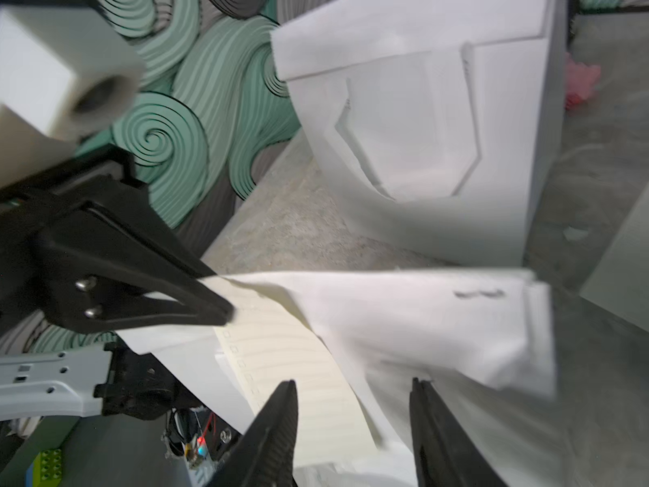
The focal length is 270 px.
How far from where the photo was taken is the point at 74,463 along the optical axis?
549mm

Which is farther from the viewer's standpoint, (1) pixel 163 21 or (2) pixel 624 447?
(1) pixel 163 21

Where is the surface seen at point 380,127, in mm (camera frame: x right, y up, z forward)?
(53, 100, 248)

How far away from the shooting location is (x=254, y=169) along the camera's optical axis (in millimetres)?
671

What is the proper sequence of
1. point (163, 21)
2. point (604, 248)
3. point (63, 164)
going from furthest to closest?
1. point (163, 21)
2. point (604, 248)
3. point (63, 164)

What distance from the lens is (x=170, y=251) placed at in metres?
0.143

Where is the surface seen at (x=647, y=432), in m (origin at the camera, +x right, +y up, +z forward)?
(0.252, -0.138, 0.192)

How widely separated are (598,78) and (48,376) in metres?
0.722

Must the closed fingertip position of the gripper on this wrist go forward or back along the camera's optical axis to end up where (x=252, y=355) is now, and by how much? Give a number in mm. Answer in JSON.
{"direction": "forward", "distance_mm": 66}

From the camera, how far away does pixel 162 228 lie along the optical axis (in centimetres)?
14.9

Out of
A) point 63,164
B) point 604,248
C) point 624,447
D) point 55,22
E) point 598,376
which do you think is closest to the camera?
point 55,22

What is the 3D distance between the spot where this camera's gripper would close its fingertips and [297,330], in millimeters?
55

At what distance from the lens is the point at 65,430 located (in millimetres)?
589

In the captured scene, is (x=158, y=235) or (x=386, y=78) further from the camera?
(x=386, y=78)

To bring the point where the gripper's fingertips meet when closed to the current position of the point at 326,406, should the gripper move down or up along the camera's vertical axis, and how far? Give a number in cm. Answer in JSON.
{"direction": "down", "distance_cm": 4.1}

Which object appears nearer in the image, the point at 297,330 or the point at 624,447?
the point at 297,330

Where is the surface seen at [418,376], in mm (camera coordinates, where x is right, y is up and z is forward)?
(42, -55, 119)

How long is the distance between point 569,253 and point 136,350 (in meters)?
0.387

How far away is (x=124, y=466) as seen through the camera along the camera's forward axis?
0.477 m

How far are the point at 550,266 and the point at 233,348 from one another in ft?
1.018

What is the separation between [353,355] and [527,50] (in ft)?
0.625

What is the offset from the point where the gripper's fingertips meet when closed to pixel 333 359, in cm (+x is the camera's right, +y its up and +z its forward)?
(-0.4, -0.8, 5.3)

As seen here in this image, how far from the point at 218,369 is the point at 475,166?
0.231 metres

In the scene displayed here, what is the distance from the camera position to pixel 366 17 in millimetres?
212

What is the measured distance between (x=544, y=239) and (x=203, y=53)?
620 millimetres

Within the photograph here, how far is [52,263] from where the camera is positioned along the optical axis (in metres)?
0.125

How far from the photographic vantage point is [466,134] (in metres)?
0.196
